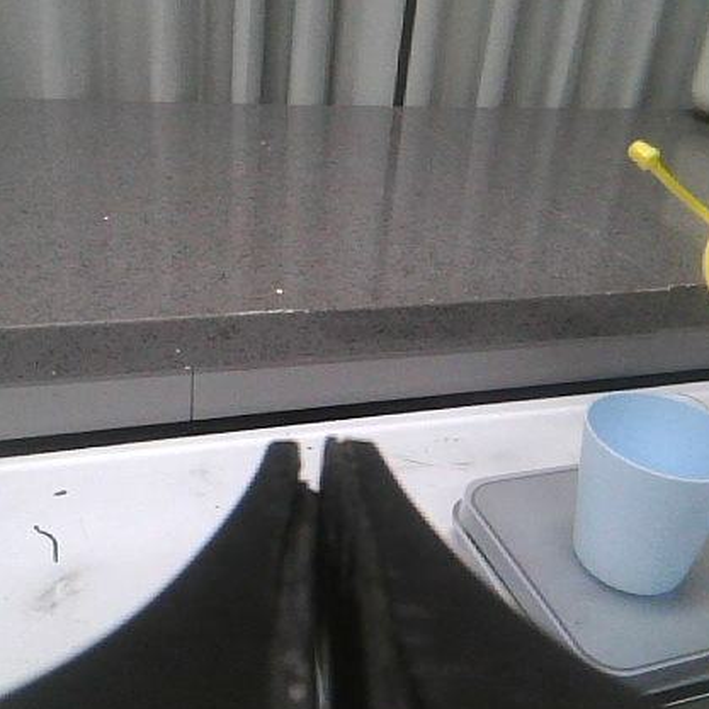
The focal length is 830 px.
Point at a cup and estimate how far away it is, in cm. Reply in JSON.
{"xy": [667, 485], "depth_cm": 38.1}
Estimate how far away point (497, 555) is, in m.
0.458
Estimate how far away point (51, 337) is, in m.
0.529
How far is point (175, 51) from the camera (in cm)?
111.8
